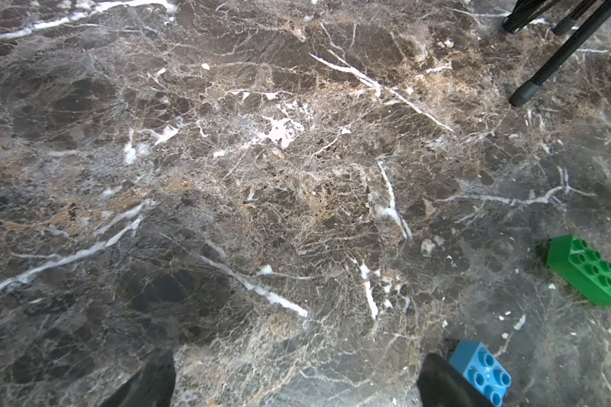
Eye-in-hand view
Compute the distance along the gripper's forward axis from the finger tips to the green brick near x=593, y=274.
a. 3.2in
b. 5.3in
b.

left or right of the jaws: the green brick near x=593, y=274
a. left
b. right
b.

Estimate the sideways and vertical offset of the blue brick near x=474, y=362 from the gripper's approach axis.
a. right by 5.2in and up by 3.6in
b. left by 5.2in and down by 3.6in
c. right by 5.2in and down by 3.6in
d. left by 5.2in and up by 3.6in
c.

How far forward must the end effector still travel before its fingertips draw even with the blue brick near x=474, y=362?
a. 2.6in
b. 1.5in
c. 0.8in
a.

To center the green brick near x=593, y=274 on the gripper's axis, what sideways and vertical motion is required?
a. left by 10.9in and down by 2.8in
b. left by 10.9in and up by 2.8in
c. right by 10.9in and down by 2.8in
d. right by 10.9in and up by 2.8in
c.

